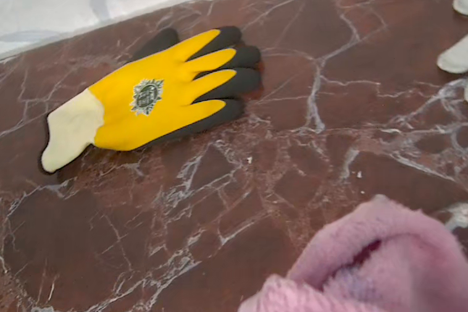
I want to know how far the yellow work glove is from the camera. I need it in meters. It's about 0.424 metres away.
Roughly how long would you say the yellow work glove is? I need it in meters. 0.239 metres end to end.
